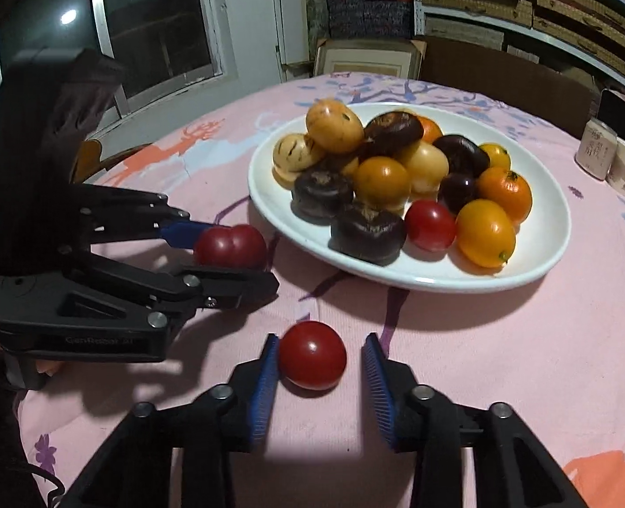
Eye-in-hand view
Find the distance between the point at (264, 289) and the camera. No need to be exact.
Estimated at 5 in.

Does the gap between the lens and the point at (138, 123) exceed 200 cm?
No.

